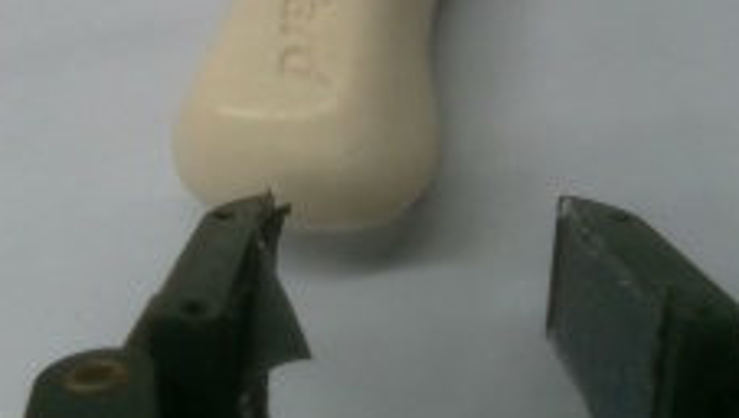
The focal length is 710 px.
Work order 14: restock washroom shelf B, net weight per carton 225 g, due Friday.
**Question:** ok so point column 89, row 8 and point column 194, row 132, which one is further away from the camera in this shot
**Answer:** The farther one is point column 89, row 8.

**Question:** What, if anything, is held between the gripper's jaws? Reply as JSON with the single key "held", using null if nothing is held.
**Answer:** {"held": null}

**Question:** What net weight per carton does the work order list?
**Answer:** 225 g

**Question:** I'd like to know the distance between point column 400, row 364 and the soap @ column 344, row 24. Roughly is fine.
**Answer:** Somewhere around 3 in.

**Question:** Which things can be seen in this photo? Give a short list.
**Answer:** Cream bar of soap, dark gripper jaws, pale surface

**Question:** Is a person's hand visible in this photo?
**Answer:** No, none is visible.

